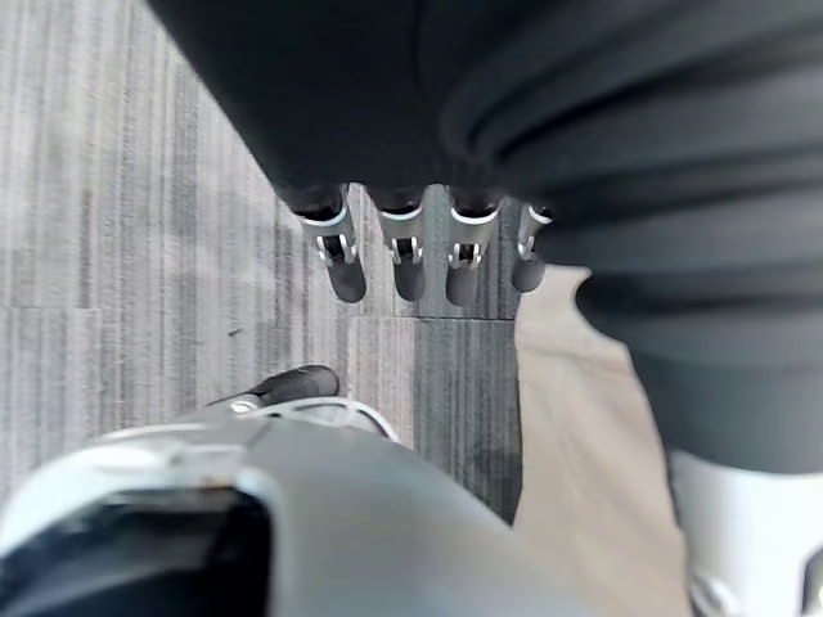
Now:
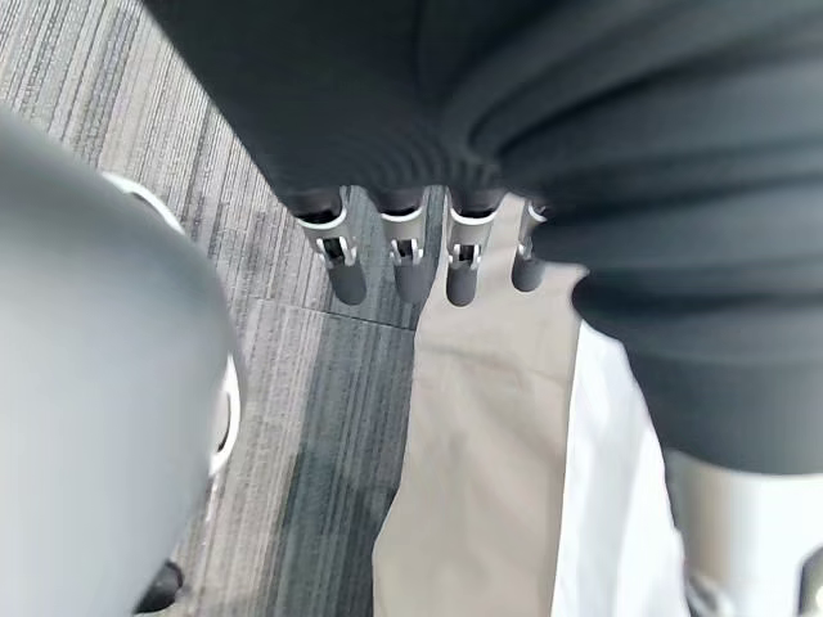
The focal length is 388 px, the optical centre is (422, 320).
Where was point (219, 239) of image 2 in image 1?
[309, 267]
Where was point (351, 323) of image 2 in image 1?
[441, 323]
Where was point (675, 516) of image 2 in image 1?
on the gripper
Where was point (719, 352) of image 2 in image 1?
on the gripper
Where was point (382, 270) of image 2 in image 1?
hidden
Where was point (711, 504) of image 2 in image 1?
on the gripper
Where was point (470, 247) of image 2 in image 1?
on the gripper
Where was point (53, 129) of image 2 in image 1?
[153, 197]
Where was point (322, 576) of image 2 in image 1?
hidden
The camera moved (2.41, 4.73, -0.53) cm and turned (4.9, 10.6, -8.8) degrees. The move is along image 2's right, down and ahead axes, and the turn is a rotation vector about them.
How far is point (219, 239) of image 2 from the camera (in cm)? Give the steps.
Same point in image 1: (309, 267)
Lens distortion: small
Corrected for the turn = (309, 267) rotated by (-4.9, -10.6, 8.8) degrees = (235, 274)
Parallax in y = 274 - 239 = 35 px
Pixels from centre = 274 - 320 = -46 px
Depth = (focal length × move down - pixels from centre × move ahead) / parallax = (388 × 4.73 - (-46) × (-0.53)) / 35 = (1835.24 - 24.38) / 35 = 1810.86 / 35 = 51.7 cm
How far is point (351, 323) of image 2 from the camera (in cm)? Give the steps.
Same point in image 1: (441, 323)
Lens distortion: small
Corrected for the turn = (441, 323) rotated by (-4.9, -10.6, 8.8) degrees = (366, 354)
Parallax in y = 354 - 323 = 31 px
Pixels from centre = 354 - 320 = 34 px
Depth = (focal length × move down - pixels from centre × move ahead) / parallax = (388 × 4.73 - 34 × (-0.53)) / 31 = (1835.24 - (-18.02)) / 31 = 1853.26 / 31 = 59.8 cm
